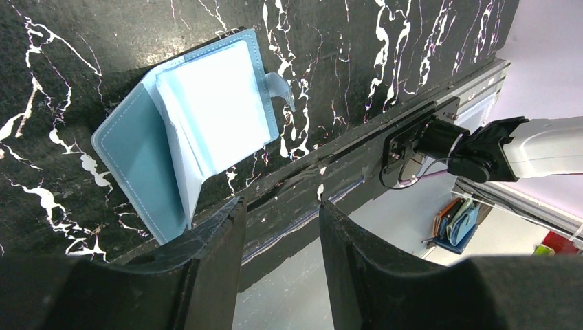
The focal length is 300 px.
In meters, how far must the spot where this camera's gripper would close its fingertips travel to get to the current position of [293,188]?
0.212

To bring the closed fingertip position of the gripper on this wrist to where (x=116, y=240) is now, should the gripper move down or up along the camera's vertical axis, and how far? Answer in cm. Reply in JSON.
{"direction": "down", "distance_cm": 4.2}

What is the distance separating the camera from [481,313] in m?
0.032

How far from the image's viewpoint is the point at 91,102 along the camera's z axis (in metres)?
0.186

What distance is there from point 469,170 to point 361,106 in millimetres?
200

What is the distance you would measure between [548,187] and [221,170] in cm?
74.9

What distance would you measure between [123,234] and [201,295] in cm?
20.4

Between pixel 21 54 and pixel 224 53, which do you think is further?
pixel 224 53

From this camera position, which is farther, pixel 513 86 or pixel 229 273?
pixel 513 86

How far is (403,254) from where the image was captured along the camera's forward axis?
3.12 inches

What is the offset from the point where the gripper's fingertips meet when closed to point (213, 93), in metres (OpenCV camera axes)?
(-0.053, -0.074, 0.076)

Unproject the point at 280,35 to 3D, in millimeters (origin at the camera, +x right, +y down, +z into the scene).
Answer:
(-5, -111, 249)

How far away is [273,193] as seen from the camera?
343 millimetres

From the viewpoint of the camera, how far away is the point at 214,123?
0.237 meters

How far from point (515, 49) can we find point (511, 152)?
321mm

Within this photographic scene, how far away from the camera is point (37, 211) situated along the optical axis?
194 millimetres

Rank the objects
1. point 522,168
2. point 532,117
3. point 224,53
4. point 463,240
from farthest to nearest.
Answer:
point 463,240
point 532,117
point 522,168
point 224,53

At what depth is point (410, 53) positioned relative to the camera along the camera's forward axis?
0.378m

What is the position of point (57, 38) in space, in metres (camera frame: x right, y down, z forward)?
(-0.126, -0.071, 0.162)

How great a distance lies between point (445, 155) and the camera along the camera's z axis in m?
0.459

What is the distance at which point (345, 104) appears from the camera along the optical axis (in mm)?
344

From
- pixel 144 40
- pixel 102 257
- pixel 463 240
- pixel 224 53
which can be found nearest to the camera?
pixel 144 40

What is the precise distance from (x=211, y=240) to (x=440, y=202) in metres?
0.784

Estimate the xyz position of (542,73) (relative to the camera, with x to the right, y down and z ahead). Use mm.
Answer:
(491, -181, 561)

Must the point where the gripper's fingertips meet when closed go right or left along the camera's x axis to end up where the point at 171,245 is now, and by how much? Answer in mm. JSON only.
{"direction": "left", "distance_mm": 31}

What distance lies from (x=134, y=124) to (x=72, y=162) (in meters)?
0.055

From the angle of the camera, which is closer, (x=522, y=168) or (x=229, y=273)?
(x=229, y=273)
